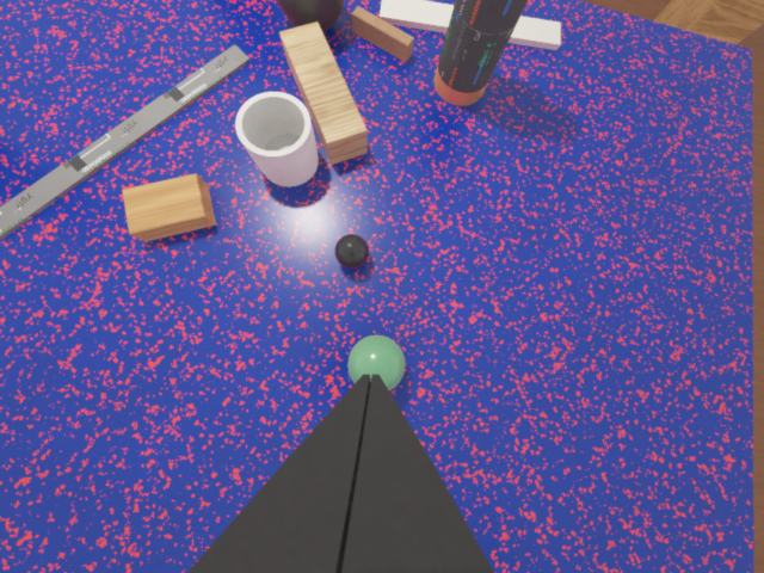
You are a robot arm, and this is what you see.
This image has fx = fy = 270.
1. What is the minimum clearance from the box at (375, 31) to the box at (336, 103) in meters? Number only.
0.041
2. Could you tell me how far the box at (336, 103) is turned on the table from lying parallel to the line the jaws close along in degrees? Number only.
68
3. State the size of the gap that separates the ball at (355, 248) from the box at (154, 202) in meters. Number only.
0.107
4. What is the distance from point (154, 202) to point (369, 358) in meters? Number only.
0.213
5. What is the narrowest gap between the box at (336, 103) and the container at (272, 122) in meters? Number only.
0.006
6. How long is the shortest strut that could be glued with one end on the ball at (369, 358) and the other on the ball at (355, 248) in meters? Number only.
0.057
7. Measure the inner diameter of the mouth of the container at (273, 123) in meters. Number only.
0.047
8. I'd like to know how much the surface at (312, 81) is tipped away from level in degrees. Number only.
0
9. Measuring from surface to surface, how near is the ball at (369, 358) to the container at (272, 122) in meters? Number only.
0.149
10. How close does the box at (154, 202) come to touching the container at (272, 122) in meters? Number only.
0.047
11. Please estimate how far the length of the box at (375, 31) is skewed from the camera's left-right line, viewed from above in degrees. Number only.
31
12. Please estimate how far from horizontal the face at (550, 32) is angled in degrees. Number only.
0
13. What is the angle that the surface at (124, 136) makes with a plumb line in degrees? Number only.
90
